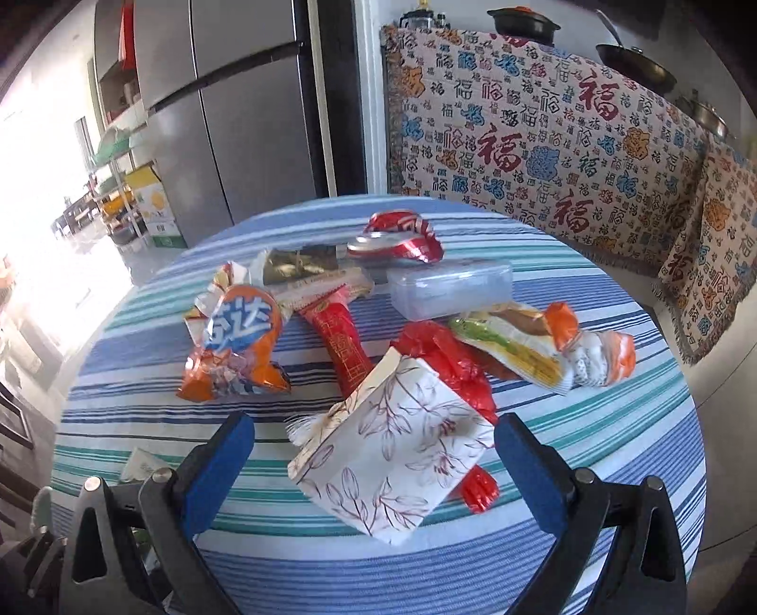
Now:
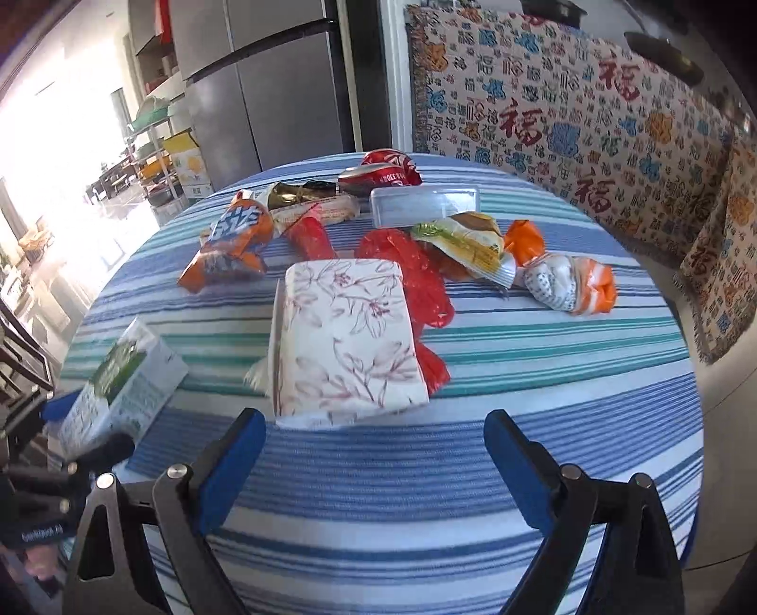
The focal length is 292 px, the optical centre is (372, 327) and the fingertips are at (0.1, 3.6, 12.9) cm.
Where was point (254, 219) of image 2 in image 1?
[265, 321]
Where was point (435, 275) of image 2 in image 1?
[484, 383]
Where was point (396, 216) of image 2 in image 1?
[429, 305]
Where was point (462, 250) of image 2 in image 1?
[521, 362]
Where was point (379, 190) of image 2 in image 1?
[411, 277]
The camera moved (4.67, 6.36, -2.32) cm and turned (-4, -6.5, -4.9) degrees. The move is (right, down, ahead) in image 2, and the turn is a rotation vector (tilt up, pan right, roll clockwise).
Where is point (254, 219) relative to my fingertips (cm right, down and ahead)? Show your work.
Same point in image 1: (265, 321)
Lens distortion: too large to triangulate
Depth by eye ≈ 20.7 cm
Right of the camera ≈ -9.4 cm
Down from the camera ≈ -8.6 cm
Offset = (right, down, depth) - fingertips = (-9.4, -8.6, 20.7) - (0.1, 3.6, 12.9) = (-9.5, -12.2, 7.8) cm
Would closing now pinch that exact spot? no
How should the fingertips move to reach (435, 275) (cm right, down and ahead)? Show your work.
Same point in image 1: (484, 383)
Lens distortion: small
Without the rotation = (484, 383) rotated by (4, 6.5, 4.9) degrees = (518, 376)
Parallax in y = 376 - 275 = 101 px
Pixels from centre = 376 - 327 = 49 px
Depth = (focal length · move down - pixels from centre · move ahead) / parallax = (292 · 6.36 - 49 · (-2.32)) / 101 = (1857.12 - (-113.68)) / 101 = 1970.8 / 101 = 19.5 cm
Right of the camera ≈ 4.3 cm
Down from the camera ≈ -3.6 cm
Offset = (right, down, depth) - fingertips = (4.3, -3.6, 19.5) - (0.1, 3.6, 12.9) = (4.2, -7.2, 6.6) cm
Would closing now pinch that exact spot? no
